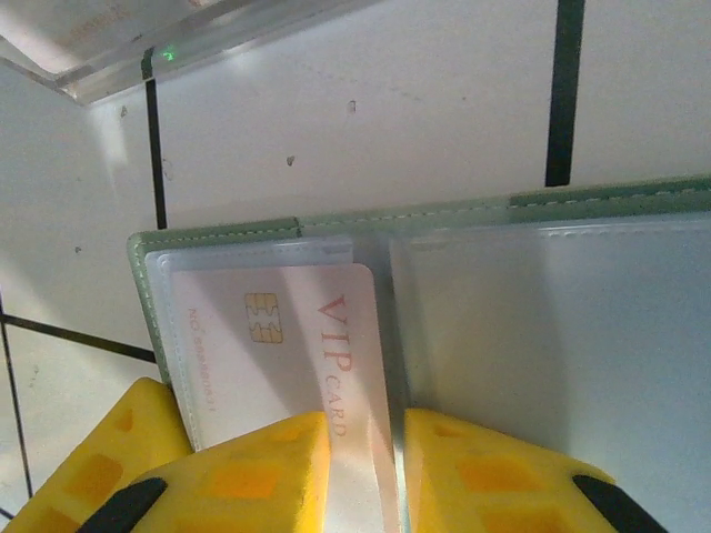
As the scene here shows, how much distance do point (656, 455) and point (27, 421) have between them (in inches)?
8.57

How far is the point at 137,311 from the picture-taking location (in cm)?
13.4

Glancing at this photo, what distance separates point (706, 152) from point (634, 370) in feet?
0.11

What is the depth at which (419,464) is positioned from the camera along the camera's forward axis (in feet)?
0.24

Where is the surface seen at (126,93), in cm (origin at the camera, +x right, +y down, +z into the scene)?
(-6.3, -4.9, 12.0)

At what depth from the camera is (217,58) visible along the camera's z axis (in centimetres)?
10.3

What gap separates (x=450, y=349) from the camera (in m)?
0.08

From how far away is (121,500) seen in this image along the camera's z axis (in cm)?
5.9

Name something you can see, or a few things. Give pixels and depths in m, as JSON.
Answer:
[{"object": "white-pinkish credit card", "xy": [278, 333], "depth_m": 0.095}, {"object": "card holder", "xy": [489, 211], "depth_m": 0.079}]

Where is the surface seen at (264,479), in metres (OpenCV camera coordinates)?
(-0.013, 0.031, 0.064)

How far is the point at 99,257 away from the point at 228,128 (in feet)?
0.22

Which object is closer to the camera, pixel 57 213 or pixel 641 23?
pixel 641 23

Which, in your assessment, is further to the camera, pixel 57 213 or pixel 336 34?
pixel 57 213

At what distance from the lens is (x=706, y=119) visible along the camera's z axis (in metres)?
0.06

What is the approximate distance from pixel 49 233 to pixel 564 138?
6.27 inches

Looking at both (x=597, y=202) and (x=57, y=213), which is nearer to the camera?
(x=597, y=202)

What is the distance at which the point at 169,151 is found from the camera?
4.56 inches

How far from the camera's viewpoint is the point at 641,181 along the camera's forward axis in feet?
0.23
